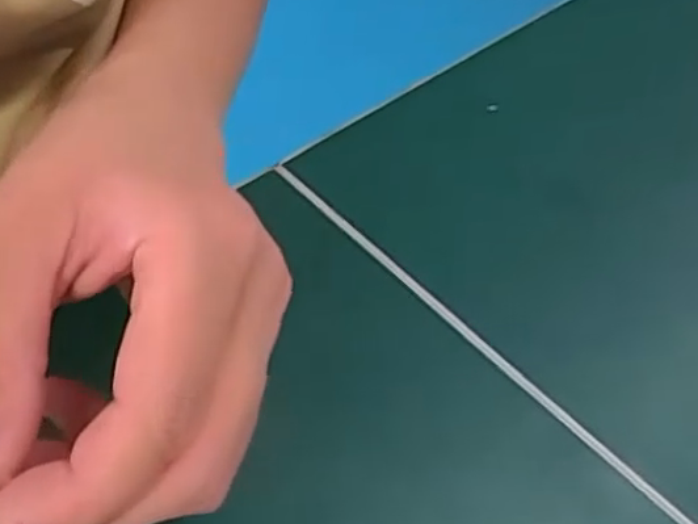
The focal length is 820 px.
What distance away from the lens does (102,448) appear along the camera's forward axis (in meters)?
0.162

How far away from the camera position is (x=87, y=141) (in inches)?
7.83

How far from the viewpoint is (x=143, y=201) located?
18.0 centimetres

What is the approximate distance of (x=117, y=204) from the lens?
0.182 meters

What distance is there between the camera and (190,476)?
176mm

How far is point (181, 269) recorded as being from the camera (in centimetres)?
17.1

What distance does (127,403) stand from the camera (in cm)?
16.4

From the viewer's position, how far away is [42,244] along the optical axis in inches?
7.26

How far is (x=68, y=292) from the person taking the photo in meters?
0.194
